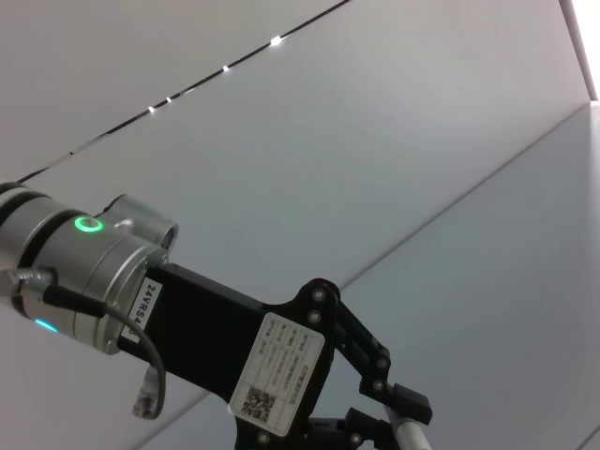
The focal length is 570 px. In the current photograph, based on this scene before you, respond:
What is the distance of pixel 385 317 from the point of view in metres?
0.756

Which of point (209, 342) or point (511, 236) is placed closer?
point (209, 342)

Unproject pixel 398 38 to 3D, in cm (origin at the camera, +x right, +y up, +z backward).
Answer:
(13.5, 27.3, -83.2)

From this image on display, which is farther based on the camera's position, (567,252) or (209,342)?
(567,252)

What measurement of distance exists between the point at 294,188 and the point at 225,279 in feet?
0.516

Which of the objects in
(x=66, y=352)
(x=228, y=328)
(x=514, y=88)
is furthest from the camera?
(x=514, y=88)

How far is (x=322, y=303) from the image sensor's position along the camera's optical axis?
10.07 inches

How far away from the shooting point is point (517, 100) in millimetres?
947

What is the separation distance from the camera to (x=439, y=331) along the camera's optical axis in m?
0.703

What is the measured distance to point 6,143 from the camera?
618mm

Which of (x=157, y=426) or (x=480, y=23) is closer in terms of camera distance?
(x=157, y=426)

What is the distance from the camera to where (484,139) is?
930 millimetres

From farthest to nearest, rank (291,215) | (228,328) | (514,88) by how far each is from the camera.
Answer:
1. (514,88)
2. (291,215)
3. (228,328)

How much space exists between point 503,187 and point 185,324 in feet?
2.454

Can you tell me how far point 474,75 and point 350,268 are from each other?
0.366m

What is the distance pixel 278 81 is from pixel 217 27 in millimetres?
105

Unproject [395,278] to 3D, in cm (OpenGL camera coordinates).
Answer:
(12.8, -7.6, -82.0)

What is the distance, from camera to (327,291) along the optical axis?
0.256 m

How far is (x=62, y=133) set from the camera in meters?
0.638

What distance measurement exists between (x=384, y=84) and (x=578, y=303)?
0.399 meters

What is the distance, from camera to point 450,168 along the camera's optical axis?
909 millimetres

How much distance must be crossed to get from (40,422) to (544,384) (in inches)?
22.68

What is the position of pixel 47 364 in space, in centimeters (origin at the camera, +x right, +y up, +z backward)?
(-30.8, -16.4, -68.3)
